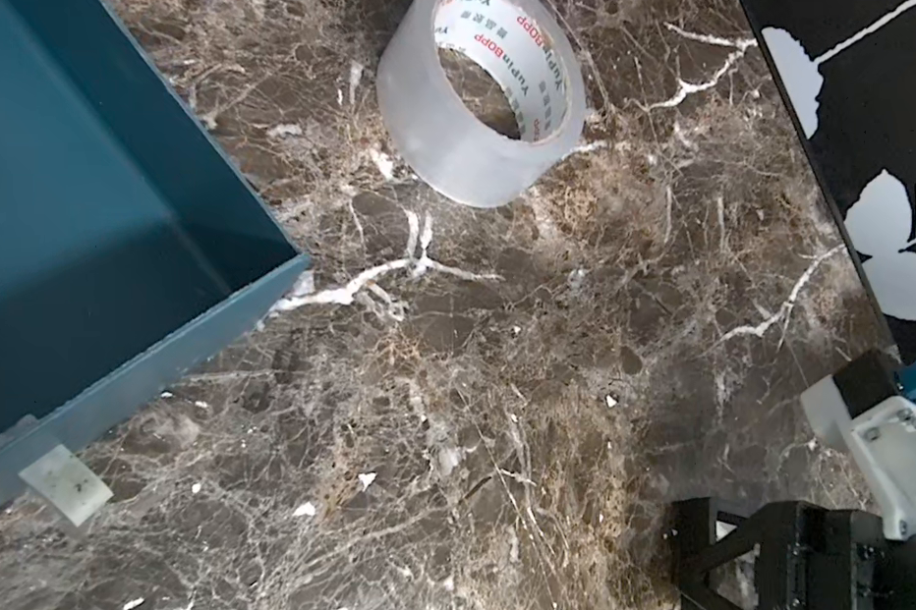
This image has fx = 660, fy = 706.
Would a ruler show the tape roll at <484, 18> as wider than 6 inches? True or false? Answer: False
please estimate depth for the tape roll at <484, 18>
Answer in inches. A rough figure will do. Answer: It's 14 inches away.
